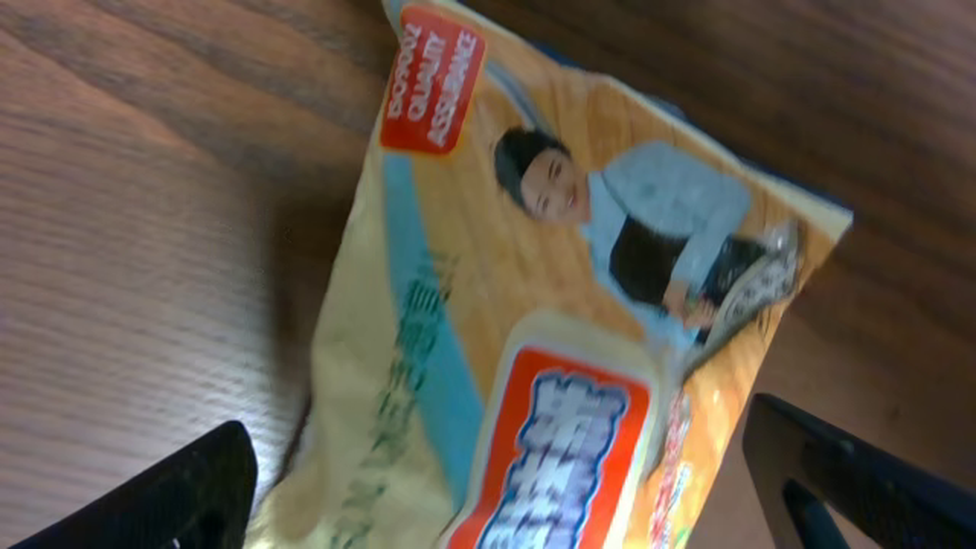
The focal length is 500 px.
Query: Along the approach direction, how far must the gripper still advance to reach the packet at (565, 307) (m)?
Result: 0.015
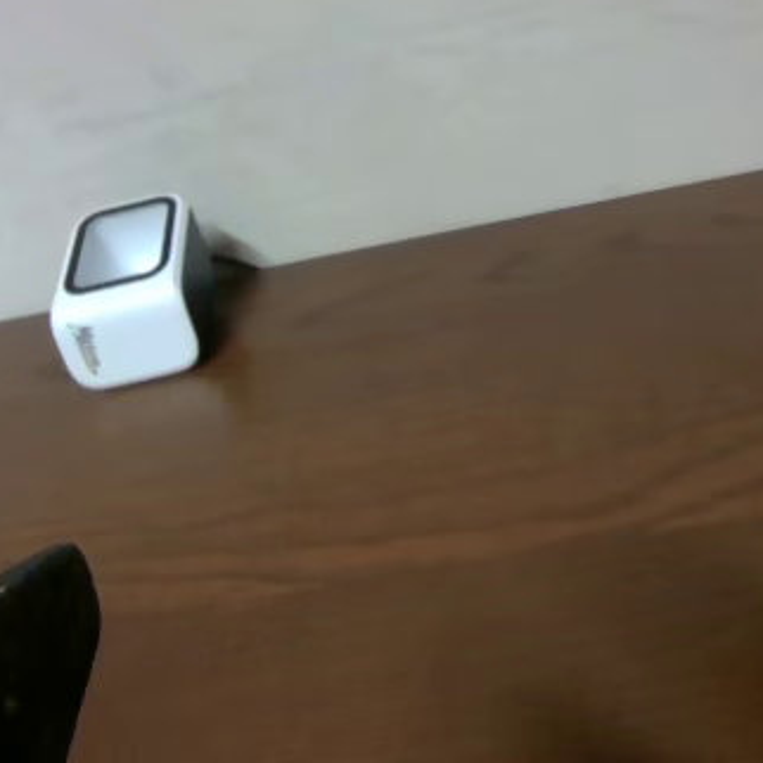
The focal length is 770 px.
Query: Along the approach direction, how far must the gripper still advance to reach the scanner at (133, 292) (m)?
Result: 0.367
